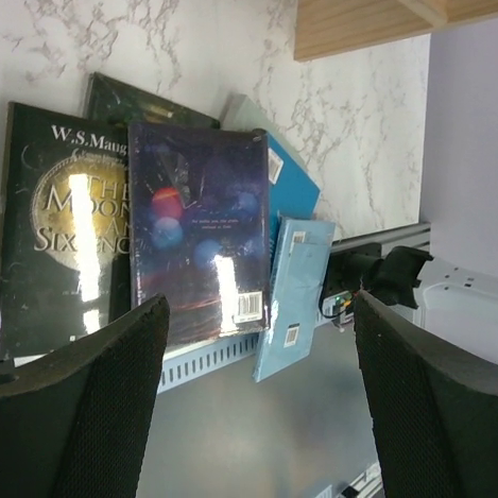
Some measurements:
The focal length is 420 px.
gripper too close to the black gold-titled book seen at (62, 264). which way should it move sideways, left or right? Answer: right
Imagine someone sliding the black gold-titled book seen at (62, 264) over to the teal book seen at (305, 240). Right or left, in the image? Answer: right
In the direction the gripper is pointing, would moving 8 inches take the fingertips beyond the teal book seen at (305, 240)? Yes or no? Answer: no
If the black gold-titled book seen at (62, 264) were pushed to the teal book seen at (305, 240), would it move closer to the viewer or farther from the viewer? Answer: farther
